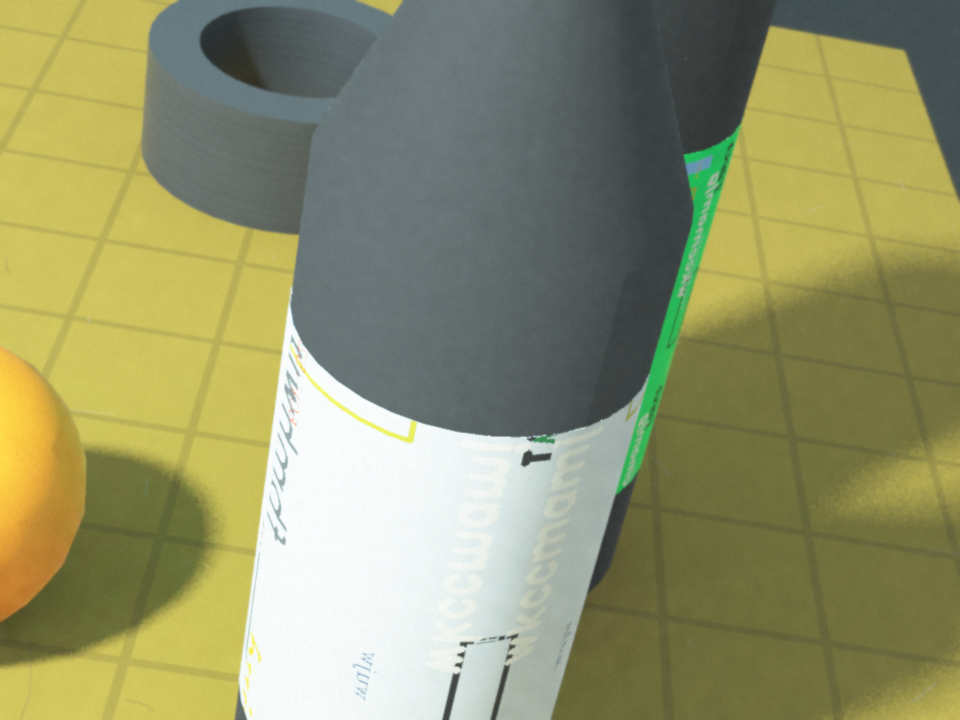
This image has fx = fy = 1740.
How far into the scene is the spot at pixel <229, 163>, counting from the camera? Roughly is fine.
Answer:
around 64 cm
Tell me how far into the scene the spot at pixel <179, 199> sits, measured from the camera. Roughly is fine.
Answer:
around 66 cm
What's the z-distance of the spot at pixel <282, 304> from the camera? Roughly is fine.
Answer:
around 62 cm
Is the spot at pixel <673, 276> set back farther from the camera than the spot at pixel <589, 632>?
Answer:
no
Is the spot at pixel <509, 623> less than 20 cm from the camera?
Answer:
no
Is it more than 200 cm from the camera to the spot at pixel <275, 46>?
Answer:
no
